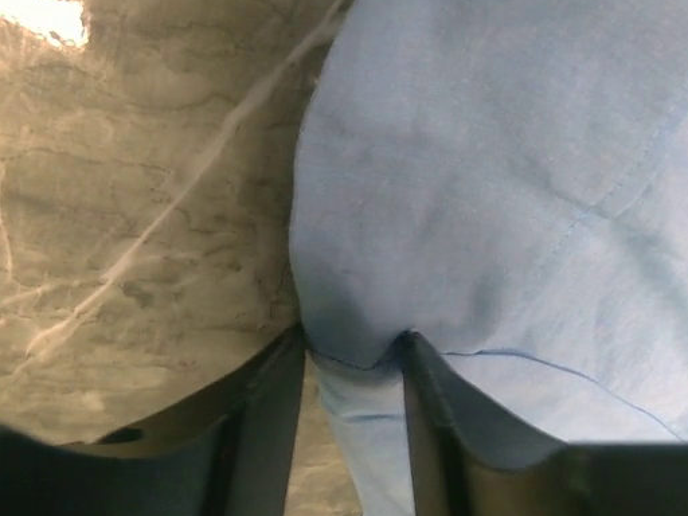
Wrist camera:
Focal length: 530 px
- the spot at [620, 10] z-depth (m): 0.107
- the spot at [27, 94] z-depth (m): 0.101
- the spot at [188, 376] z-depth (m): 0.151
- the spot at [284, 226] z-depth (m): 0.129
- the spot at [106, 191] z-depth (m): 0.115
